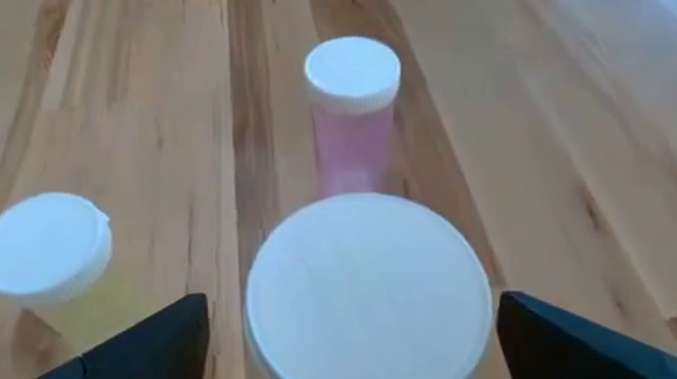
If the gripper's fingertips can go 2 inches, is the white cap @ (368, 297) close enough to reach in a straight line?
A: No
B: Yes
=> B
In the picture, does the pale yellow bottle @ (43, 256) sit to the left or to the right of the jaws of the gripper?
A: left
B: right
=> A
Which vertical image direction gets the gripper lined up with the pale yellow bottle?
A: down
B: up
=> B
